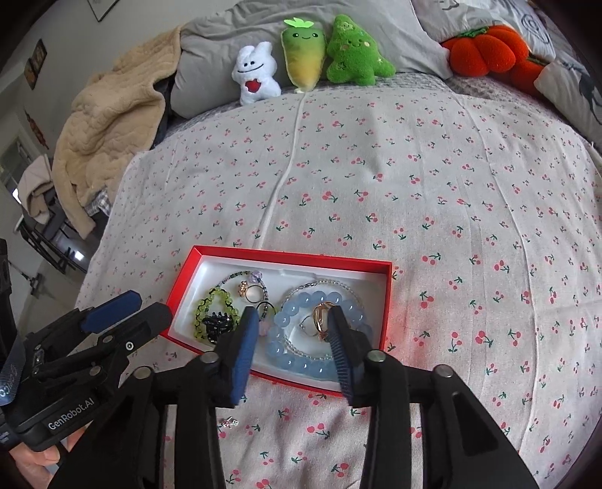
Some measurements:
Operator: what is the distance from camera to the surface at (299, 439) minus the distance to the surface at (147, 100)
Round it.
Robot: -42 centimeters
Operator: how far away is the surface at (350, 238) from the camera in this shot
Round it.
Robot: 23 centimeters
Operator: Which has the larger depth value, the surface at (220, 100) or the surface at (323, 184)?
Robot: the surface at (220, 100)
